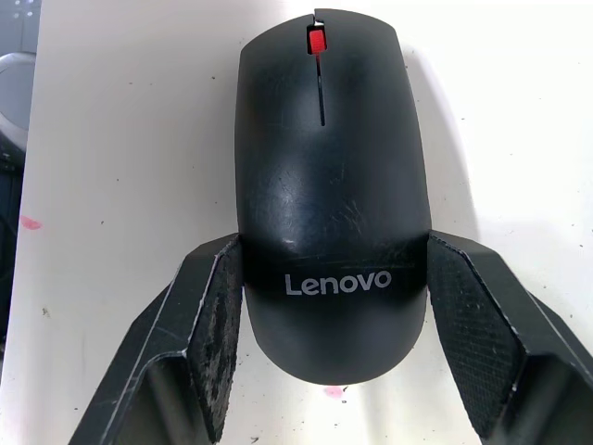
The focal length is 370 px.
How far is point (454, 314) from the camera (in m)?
0.078
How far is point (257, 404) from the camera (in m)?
0.117
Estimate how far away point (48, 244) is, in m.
0.132
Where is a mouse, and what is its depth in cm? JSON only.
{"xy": [334, 210], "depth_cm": 8.9}
